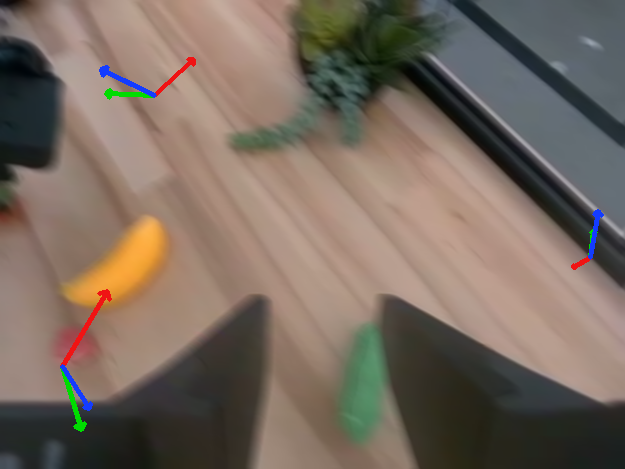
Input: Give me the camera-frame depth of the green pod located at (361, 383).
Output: 30.5 cm
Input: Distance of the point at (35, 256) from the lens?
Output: 36.0 cm
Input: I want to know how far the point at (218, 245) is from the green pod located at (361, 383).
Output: 16.5 cm
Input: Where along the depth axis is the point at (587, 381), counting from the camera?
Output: 33.5 cm
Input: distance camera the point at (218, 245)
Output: 36.8 cm
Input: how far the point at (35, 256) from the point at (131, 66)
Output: 22.2 cm
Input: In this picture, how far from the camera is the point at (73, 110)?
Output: 41.8 cm
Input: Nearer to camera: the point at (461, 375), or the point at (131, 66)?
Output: the point at (461, 375)
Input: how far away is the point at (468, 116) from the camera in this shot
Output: 40.4 cm
